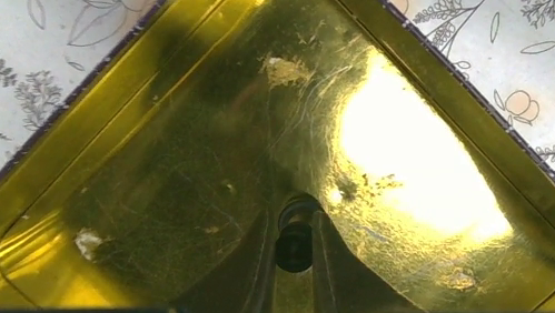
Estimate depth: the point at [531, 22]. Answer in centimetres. 17.2 centimetres.
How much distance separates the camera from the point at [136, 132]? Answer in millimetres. 185 millimetres.
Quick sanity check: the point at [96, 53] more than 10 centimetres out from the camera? Yes.
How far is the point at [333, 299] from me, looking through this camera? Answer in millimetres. 80 millimetres.
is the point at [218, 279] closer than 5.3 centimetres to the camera No.
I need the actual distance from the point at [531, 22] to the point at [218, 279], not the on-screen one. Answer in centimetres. 15.2 centimetres.
